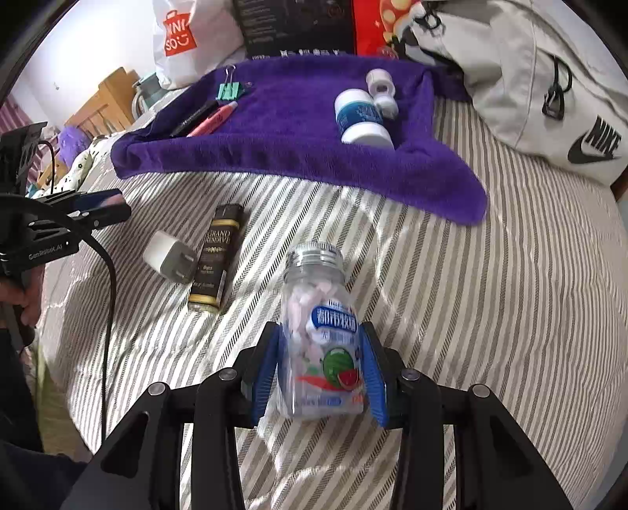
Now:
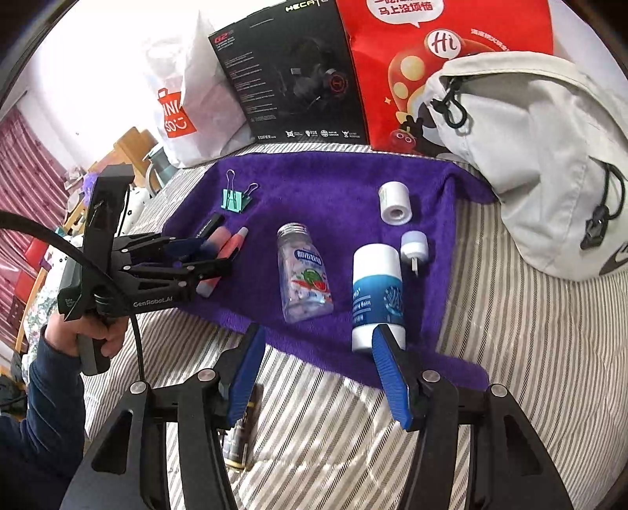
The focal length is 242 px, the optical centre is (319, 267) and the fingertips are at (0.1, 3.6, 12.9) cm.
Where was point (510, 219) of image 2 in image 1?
[481, 105]
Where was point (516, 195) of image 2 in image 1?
[484, 87]
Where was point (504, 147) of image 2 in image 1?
[470, 42]
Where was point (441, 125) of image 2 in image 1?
[421, 37]
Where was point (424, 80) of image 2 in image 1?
[408, 9]
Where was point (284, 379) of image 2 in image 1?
[274, 200]
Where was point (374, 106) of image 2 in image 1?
[365, 29]
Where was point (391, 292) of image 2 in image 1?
[363, 108]
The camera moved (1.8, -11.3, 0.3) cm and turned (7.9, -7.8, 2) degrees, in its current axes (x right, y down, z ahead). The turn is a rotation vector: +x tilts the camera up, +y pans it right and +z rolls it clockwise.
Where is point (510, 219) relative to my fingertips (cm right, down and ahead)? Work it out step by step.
Same point in image 1: (481, 105)
Lens distortion: too large to triangulate
Depth ≈ 16.5 cm
Right of the camera ≈ 17.3 cm
Down from the camera ≈ -4.3 cm
Offset = (right, down, depth) - fingertips = (17.3, -4.3, 16.5) - (0.1, 3.6, 12.9) = (17.2, -7.9, 3.6) cm
If I closed now, would that point be between the fingertips? no
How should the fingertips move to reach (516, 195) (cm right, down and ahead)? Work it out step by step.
Same point in image 1: (484, 87)
Lens distortion: too large to triangulate
Depth ≈ 14.9 cm
Right of the camera ≈ 16.9 cm
Down from the camera ≈ -6.2 cm
Offset = (right, down, depth) - fingertips = (16.9, -6.2, 14.9) - (0.1, 3.6, 12.9) = (16.8, -9.8, 2.0) cm
If I closed now, would that point be between the fingertips? no
